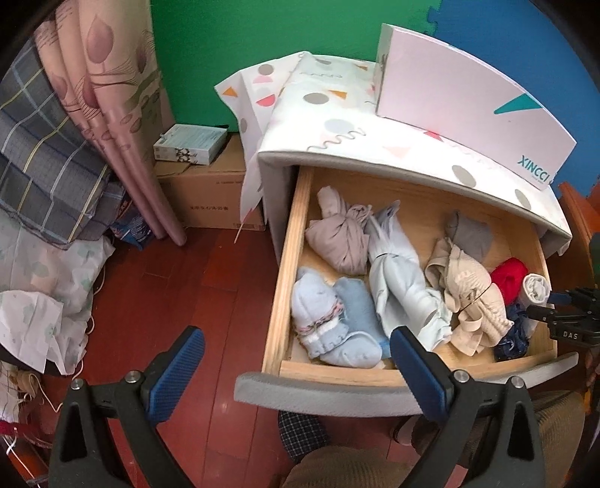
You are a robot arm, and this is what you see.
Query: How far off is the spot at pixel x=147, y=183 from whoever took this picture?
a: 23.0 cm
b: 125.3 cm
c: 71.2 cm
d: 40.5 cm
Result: d
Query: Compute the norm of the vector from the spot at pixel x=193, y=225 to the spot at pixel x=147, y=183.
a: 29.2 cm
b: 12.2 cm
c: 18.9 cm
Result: a
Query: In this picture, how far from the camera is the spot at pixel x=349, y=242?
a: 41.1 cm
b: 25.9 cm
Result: b
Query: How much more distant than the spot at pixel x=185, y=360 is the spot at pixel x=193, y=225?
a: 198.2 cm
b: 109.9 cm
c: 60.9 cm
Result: c
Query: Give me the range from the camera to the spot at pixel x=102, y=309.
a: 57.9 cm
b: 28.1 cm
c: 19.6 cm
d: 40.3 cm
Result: a
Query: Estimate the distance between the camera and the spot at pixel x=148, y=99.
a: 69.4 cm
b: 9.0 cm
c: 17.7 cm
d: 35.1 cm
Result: d
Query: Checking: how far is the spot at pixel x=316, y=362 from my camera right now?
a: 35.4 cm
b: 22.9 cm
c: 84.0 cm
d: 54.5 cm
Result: b
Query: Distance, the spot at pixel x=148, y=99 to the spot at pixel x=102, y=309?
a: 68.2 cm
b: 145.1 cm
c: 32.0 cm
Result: a
